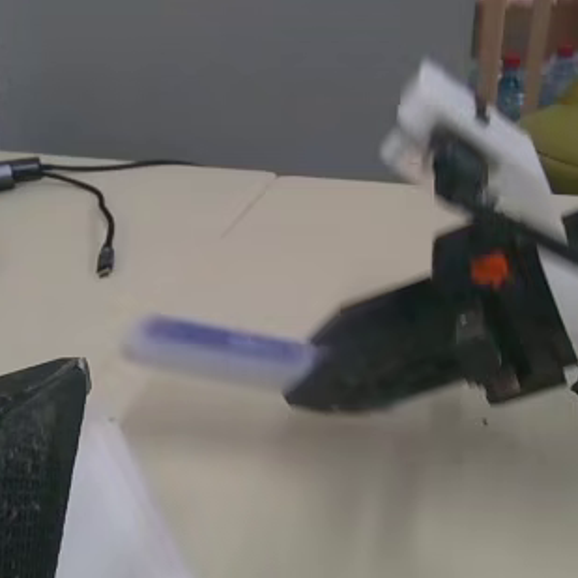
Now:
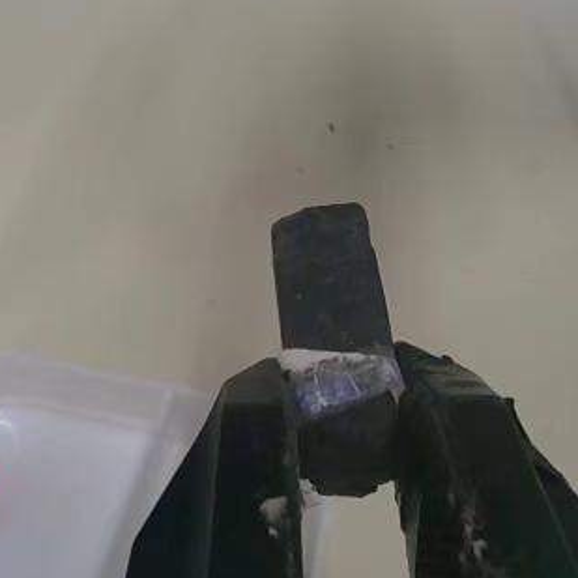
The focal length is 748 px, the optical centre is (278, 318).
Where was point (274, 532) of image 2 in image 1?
on the gripper
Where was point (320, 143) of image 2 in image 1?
[476, 437]
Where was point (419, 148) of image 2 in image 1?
[560, 442]
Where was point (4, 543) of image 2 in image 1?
out of view
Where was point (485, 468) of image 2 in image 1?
on the gripper
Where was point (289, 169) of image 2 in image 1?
[449, 461]
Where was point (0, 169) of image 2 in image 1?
[229, 456]
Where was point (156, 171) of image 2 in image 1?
[345, 461]
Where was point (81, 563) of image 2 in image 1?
out of view
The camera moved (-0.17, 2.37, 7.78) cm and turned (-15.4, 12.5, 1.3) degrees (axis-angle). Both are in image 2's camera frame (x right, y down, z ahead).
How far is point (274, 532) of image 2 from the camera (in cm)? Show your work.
Same point in image 1: it moves with the camera, so can't triangulate
Depth by eye ≈ 6.4 cm
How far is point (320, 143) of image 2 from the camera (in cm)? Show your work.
Same point in image 1: (476, 437)
Lens distortion: small
With the camera's turn undone = (476, 437) rotated by (15.4, -12.5, -1.3) degrees = (307, 231)
Shift in y = 231 − 143 = 88 px
Pixels from centre = 231 − 318 = -87 px
Depth = (focal length × move down − pixels from centre × move ahead) / shift = (748 × 2.37 − (-87) × 7.78) / 88 = (1772.76 − (-676.86)) / 88 = 2449.62 / 88 = 27.8 cm
